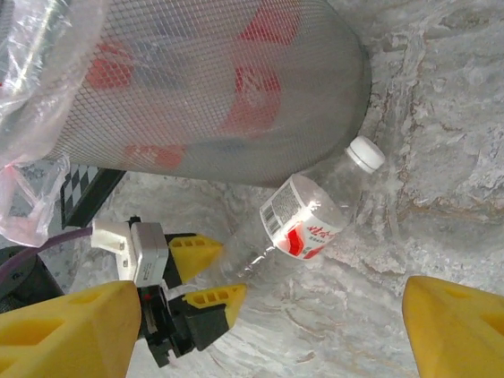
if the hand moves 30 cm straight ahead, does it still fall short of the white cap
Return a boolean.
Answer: false
